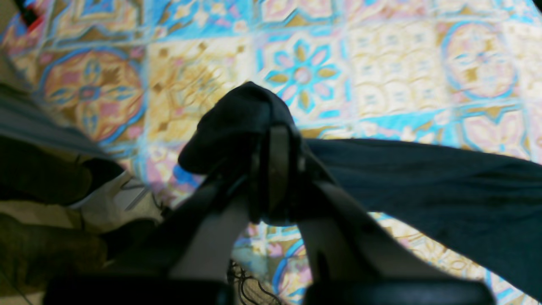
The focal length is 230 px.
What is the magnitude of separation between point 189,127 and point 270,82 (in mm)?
80

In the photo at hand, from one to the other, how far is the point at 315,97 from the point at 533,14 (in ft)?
0.885

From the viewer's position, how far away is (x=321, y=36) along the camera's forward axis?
21.7cm

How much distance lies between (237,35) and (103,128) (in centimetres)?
13.9

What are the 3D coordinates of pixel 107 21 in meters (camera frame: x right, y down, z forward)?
(-0.151, -0.120, 0.205)

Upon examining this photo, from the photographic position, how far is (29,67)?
192 mm

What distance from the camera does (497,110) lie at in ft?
0.716

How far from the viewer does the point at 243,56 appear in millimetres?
208

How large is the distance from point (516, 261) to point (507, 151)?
0.314ft

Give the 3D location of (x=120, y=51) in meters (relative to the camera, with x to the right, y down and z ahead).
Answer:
(-0.135, -0.090, 0.200)

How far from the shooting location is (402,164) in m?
0.198

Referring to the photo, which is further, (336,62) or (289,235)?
(336,62)

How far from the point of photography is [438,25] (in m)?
0.229

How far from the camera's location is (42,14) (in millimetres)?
202

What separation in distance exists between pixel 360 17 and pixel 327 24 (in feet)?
0.118

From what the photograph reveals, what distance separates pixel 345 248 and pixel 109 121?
207 millimetres

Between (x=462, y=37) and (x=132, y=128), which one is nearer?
(x=132, y=128)

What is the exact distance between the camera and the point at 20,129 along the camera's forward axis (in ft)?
1.154

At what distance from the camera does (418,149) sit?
203 millimetres

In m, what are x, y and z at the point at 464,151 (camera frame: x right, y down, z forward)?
(0.172, -0.004, 0.207)
